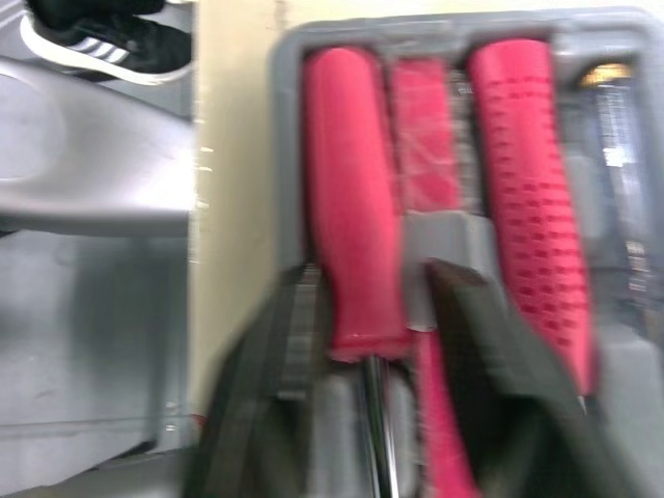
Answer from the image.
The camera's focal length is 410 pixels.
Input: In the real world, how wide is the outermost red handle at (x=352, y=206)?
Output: approximately 2.4 centimetres
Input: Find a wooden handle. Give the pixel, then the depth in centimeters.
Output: I don't see any wooden handle in this image.
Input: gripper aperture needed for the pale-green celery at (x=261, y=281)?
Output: No pale-green celery in view, so I can't say.
